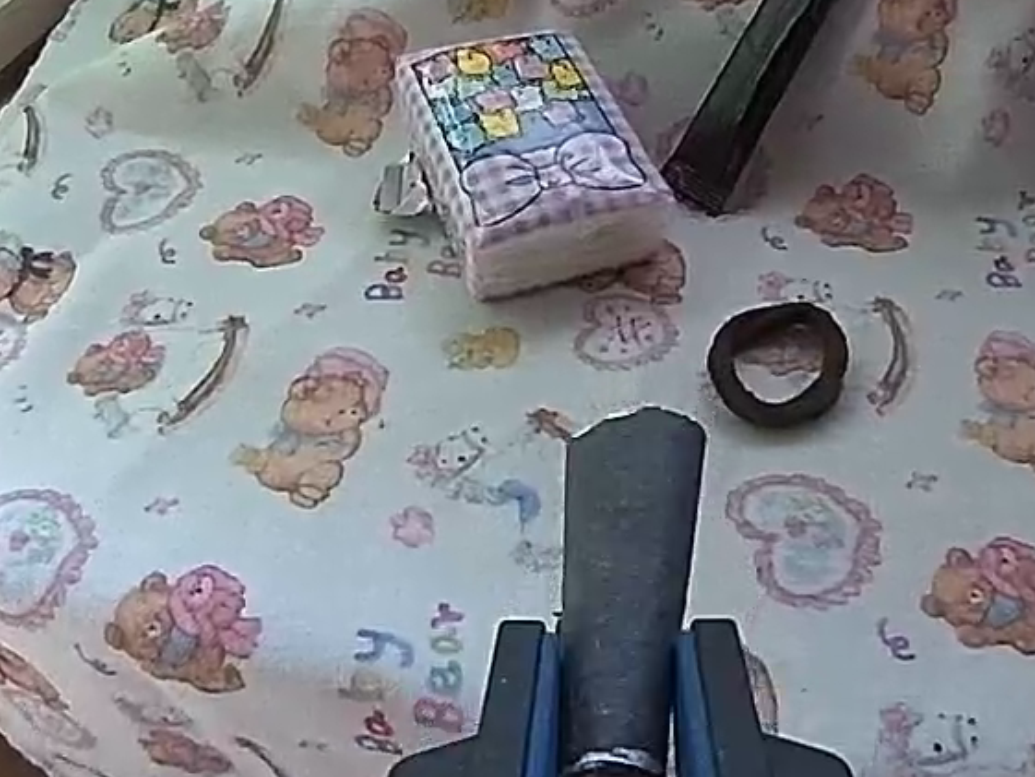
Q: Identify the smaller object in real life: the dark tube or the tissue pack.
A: The dark tube
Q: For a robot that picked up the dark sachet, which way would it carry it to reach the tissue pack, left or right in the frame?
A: Left
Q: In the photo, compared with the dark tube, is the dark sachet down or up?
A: Up
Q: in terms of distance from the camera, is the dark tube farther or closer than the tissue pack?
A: Closer
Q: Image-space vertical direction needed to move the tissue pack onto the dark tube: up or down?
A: Down
